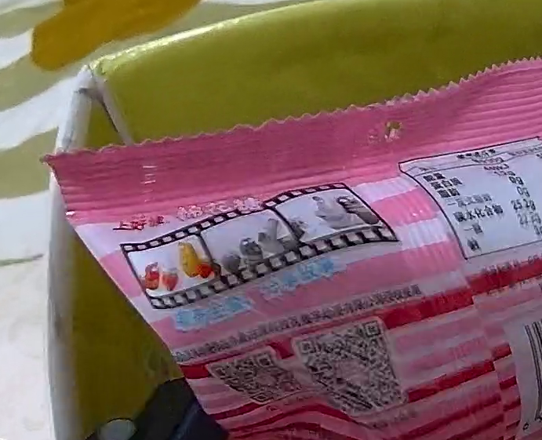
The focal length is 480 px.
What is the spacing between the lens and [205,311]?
8.1cm

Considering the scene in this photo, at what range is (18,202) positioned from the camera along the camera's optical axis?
0.511 meters

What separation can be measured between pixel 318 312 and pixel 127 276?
0.034 meters

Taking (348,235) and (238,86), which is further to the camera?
(238,86)

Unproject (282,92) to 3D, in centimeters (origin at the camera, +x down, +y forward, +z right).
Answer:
(-4.4, 16.4, 0.3)

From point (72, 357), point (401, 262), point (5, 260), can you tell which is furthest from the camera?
point (5, 260)

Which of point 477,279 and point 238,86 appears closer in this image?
point 477,279

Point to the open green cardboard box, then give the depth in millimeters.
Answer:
(397,46), 155 millimeters

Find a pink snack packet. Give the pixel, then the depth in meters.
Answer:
(350, 281), 0.077 meters

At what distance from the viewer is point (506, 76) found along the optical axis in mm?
80

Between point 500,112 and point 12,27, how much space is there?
0.754 meters

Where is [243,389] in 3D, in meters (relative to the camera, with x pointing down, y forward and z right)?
(0.031, 0.086, -0.006)

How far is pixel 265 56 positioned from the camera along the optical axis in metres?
0.154

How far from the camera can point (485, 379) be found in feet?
0.263

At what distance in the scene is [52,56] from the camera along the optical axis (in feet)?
1.901

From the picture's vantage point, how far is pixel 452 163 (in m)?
0.081

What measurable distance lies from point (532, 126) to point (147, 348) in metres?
0.138

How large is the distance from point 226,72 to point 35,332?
197 mm

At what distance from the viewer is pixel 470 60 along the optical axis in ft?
0.523
